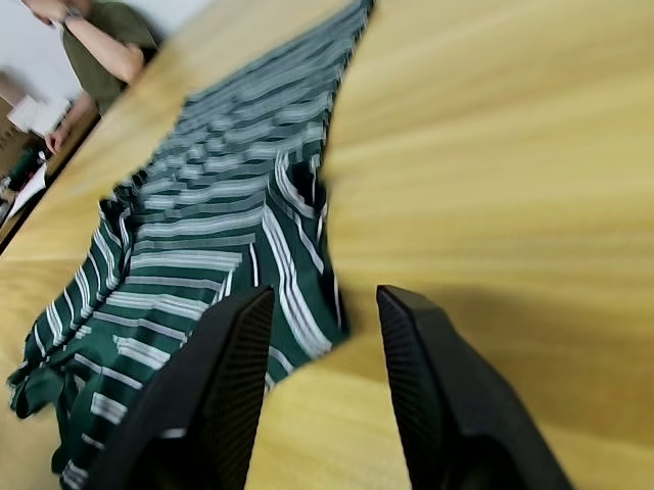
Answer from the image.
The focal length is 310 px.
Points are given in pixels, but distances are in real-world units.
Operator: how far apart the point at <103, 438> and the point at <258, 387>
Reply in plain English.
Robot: The distance separating the point at <103, 438> and the point at <258, 387> is roughly 0.156 m.
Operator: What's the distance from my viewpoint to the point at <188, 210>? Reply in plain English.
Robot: In camera coordinates, the point at <188, 210> has a depth of 0.273 m.
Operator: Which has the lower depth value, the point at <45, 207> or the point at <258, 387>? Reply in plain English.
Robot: Of the two, the point at <45, 207> and the point at <258, 387>, the one nearest the camera is the point at <258, 387>.
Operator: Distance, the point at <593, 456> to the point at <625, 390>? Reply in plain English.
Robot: The distance separating the point at <593, 456> and the point at <625, 390> is roughly 0.020 m.
